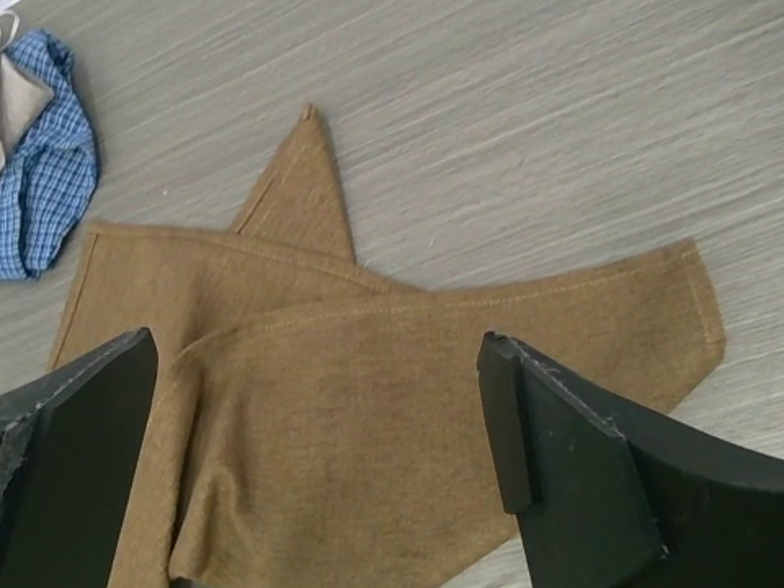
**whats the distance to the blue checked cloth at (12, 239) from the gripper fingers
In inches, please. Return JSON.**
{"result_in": 14.9}

